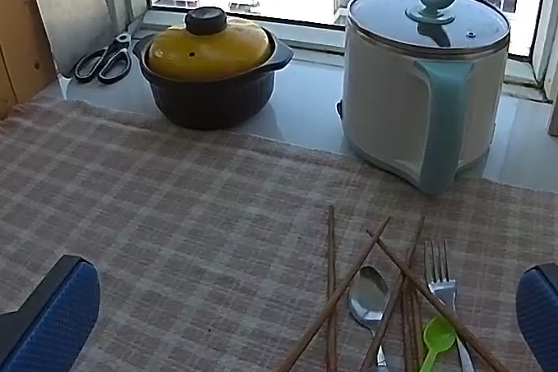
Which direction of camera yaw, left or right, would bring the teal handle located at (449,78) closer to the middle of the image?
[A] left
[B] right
B
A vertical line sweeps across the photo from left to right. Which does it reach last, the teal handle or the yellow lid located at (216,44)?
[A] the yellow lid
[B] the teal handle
B
